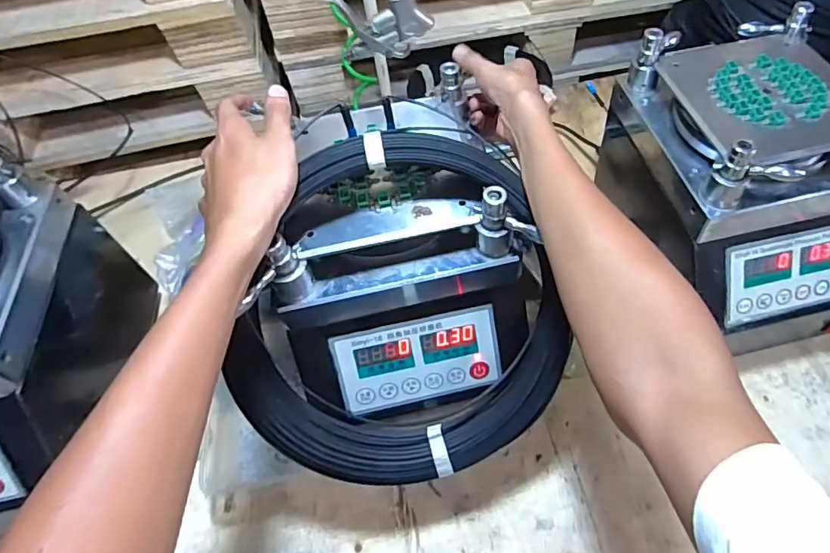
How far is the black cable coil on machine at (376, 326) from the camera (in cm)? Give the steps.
Endpoints: (399, 125), (399, 485)
Actual size ≈ 31.8 cm
Apparent size = 485 − 125 = 360 px
Focal length ≈ 510 px
Depth = focal length × actual size ÷ apparent size = 510 × 31.8 ÷ 360 = 45.0 cm
